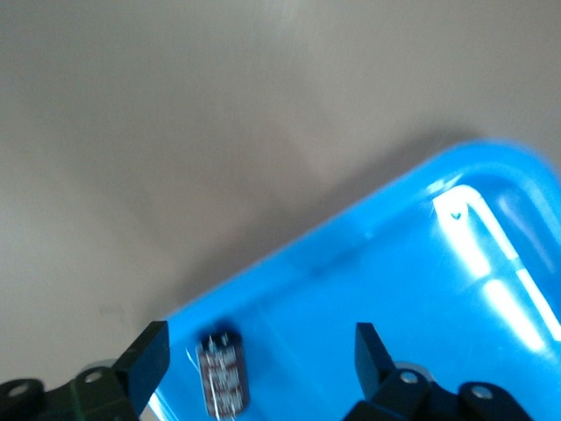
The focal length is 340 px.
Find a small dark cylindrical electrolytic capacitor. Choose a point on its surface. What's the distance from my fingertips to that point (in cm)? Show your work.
Where the fingertips would meet: pixel (261, 342), depth ≈ 16.4 cm
Small dark cylindrical electrolytic capacitor: pixel (223, 379), depth ≈ 20.9 cm
Ahead = object depth − fingertip depth = 20.9 − 16.4 = 4.5 cm
Right of the fingertips ≈ -2.7 cm
Down from the fingertips ≈ 4.0 cm
Straight-line distance = √(ahead² + right² + down²) = √(4.5² + (-2.7)² + 4.0²) = 6.6 cm
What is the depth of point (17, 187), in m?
0.244
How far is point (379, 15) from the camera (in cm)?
18.0
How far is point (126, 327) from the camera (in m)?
0.248
